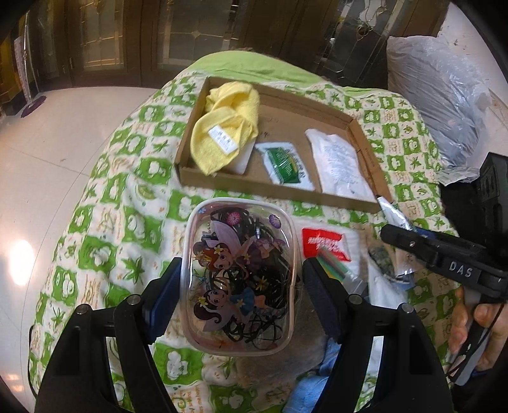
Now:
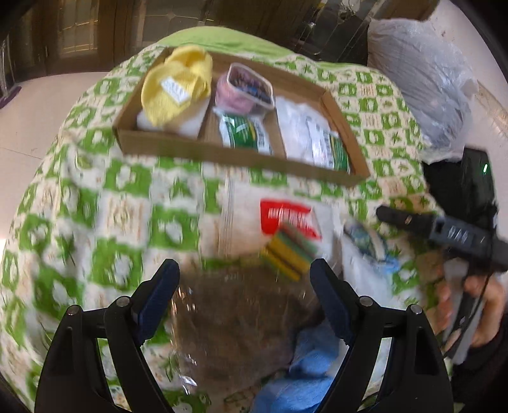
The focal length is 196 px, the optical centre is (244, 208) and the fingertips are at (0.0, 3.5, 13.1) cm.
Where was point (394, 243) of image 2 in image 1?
[410, 263]
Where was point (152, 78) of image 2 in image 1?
[200, 126]
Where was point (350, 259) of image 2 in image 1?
[374, 278]
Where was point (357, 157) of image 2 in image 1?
[380, 183]
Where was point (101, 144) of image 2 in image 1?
[158, 175]
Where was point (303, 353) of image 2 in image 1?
[332, 355]
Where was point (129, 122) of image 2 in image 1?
[186, 160]
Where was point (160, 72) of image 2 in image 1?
[207, 120]
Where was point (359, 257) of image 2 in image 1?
[381, 276]
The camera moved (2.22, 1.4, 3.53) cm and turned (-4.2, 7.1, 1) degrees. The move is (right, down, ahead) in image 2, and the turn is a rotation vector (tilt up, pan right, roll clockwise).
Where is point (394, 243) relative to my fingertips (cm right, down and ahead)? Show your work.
Match in image 1: (410, 263)
Lens distortion: too large to triangulate
Depth ≈ 20.9 cm
Right of the camera ≈ 20.8 cm
Down from the camera ≈ 4.9 cm
Offset = (right, down, depth) − fingertips = (20.8, 4.9, 20.9) − (0.0, 3.5, 13.1) = (20.8, 1.4, 7.8) cm
Between the fingers? no
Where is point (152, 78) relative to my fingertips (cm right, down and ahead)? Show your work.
Match in image 1: (200, 126)
Lens distortion: too large to triangulate
Depth ≈ 13.6 cm
Right of the camera ≈ -8.5 cm
Down from the camera ≈ -11.9 cm
Offset = (right, down, depth) − fingertips = (-8.5, -11.9, 13.6) − (0.0, 3.5, 13.1) = (-8.5, -15.4, 0.5) cm
Between the fingers? no
